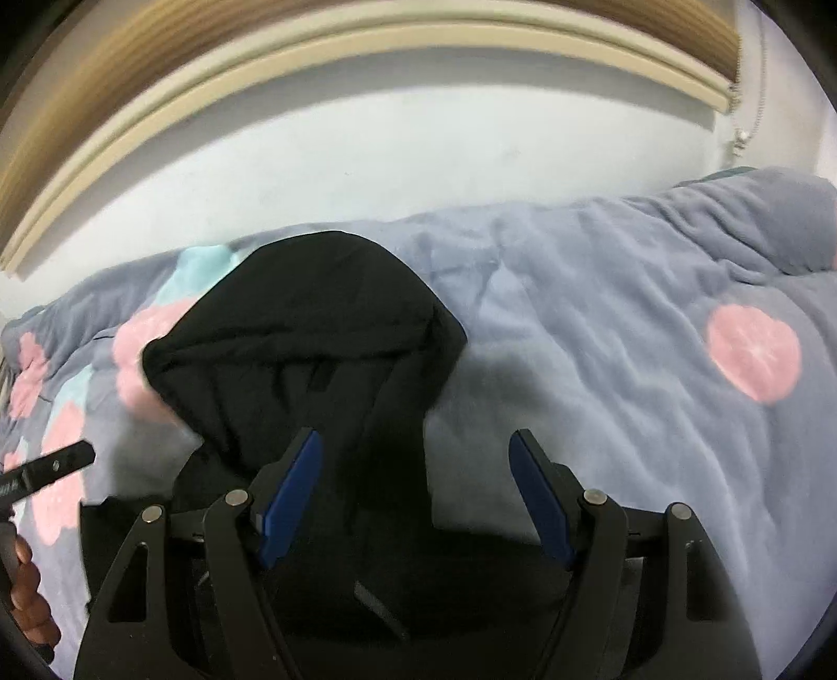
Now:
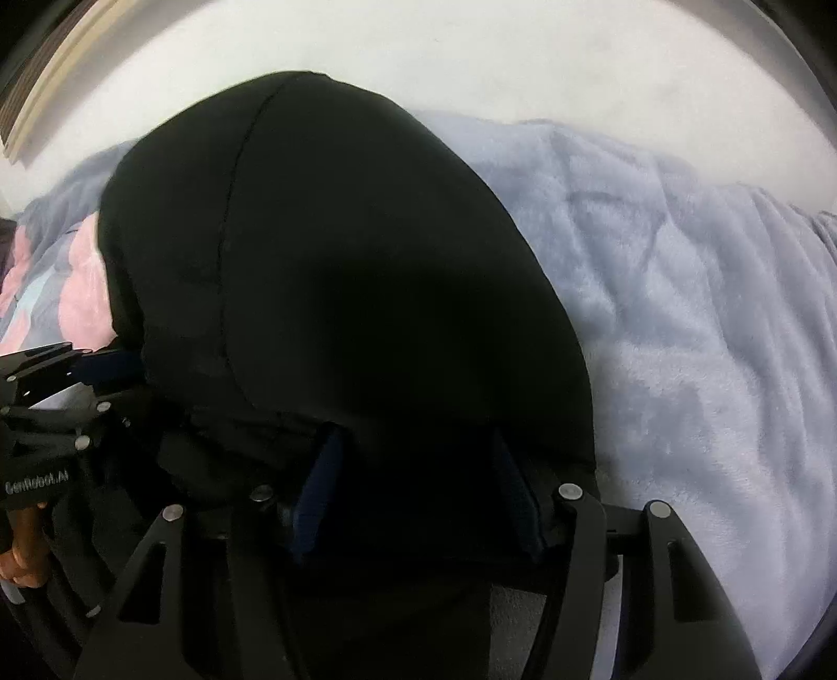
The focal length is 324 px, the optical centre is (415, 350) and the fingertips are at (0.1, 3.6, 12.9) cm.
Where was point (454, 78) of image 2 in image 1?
[365, 198]
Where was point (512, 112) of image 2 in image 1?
[406, 209]
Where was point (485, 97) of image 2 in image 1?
[387, 203]
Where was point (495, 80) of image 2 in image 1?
[390, 192]
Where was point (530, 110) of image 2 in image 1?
[418, 203]
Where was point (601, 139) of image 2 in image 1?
[455, 221]
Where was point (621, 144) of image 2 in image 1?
[471, 217]
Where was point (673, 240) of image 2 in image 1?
[501, 278]
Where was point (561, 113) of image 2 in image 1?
[438, 199]
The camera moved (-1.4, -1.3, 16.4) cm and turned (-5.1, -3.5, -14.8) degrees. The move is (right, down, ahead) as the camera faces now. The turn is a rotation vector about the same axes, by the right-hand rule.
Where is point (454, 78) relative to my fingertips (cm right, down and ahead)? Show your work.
Same point in image 1: (365, 198)
Lens distortion: too large to triangulate
Estimated depth ~ 18.0 cm
Right of the camera ~ 2.9 cm
Down from the camera ~ -20.7 cm
Offset = (right, down, depth) - fingertips = (2.9, -20.7, 18.0) - (0.1, 3.6, 12.9) = (2.8, -24.3, 5.1) cm
Would closing now pinch that exact spot? no
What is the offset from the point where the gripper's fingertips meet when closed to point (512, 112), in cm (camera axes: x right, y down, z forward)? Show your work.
Same point in image 1: (406, 209)
Lens distortion: too large to triangulate
Estimated depth ~ 19.6 cm
Right of the camera ~ 7.6 cm
Down from the camera ~ -18.9 cm
Offset = (right, down, depth) - fingertips = (7.6, -18.9, 19.6) - (0.1, 3.6, 12.9) = (7.5, -22.5, 6.7) cm
Would closing now pinch that exact spot? no
